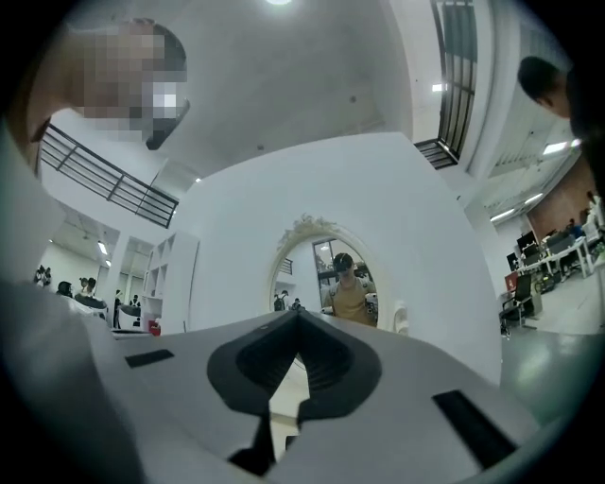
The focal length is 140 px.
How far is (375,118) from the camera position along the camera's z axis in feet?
10.762

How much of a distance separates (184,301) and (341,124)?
17.442 feet

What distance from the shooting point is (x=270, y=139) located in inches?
155.59

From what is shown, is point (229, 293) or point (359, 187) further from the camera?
point (229, 293)

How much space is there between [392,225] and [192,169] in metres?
6.003

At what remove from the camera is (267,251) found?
2.402 feet

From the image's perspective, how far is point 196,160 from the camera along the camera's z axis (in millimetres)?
3817

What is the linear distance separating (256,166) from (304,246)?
3.252 feet

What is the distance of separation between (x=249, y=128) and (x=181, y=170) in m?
2.841

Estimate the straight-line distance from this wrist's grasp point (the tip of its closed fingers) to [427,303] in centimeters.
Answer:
51.4

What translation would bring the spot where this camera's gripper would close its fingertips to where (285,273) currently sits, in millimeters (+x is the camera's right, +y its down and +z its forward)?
(-68, 109, 586)

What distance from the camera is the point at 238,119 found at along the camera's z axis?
126.71 inches

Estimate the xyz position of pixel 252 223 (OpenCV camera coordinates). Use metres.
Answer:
(-0.308, -0.111, 0.882)

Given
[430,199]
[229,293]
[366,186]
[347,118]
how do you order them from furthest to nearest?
[347,118] → [229,293] → [366,186] → [430,199]

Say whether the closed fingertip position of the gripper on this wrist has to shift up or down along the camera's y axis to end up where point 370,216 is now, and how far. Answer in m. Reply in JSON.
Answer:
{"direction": "up", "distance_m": 0.153}

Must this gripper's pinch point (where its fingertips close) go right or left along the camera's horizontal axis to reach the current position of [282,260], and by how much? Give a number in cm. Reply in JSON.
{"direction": "left", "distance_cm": 8.5}

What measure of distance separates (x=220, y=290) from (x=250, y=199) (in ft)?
2.175

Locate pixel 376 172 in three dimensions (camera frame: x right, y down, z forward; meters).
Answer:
(0.376, -0.340, 0.623)

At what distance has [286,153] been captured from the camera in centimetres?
106.1

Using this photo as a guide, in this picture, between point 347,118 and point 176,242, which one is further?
point 347,118

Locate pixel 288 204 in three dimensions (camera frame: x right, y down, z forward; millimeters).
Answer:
(-70, -207, 797)

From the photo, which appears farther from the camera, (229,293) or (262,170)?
(262,170)

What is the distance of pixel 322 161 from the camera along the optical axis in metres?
0.822

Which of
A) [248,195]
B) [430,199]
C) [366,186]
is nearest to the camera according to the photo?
[430,199]

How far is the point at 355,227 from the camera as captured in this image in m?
0.564

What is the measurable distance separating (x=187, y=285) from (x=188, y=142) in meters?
4.801

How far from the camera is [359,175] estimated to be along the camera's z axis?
0.658m
